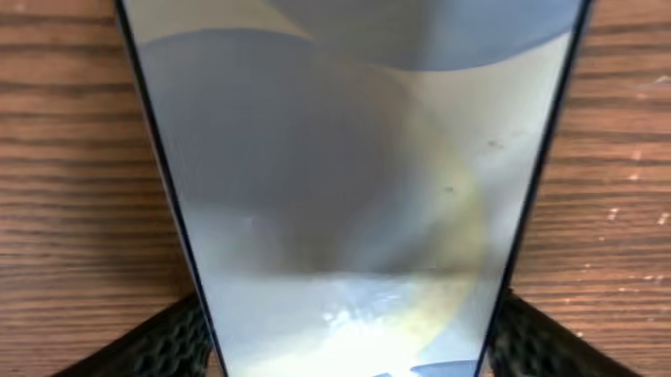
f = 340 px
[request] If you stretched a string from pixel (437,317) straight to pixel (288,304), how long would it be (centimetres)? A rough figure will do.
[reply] That's roughly 4cm.
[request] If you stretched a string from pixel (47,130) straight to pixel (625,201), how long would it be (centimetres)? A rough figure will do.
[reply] That's roughly 13cm.
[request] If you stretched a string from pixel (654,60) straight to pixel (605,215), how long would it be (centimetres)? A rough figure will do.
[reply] That's roughly 4cm.
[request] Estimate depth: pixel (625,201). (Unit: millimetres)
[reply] 80mm from the camera.
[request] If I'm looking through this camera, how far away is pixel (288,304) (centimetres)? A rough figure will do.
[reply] Close to 8cm.
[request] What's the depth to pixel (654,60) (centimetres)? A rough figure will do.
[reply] Estimated at 7cm.
